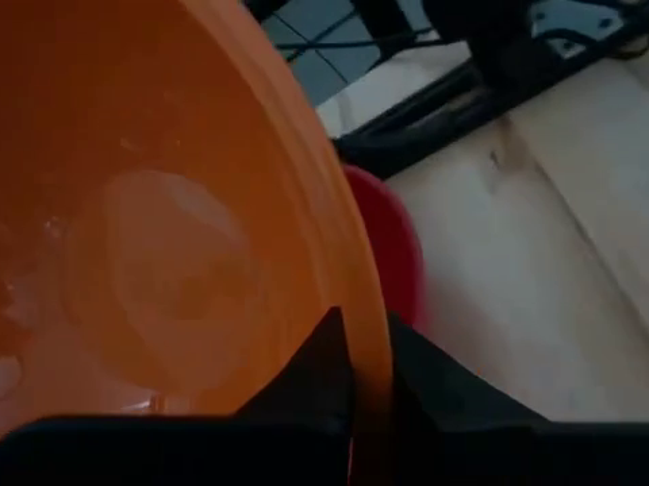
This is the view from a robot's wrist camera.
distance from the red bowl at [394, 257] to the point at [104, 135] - 19.2 centimetres
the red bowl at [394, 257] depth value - 28.6 centimetres
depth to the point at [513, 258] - 34.4 centimetres
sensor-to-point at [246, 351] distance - 13.7 centimetres
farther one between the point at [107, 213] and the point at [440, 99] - the point at [440, 99]
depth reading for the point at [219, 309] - 14.2 centimetres
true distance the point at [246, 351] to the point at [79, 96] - 9.4 centimetres
